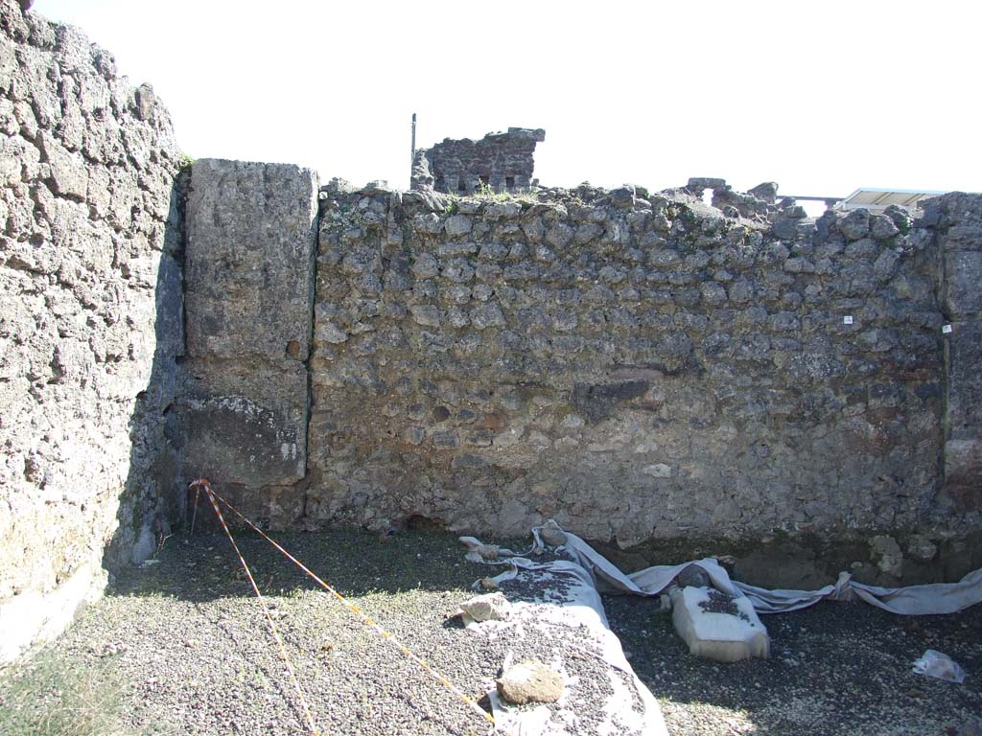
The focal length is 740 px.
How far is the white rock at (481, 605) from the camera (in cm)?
342.0
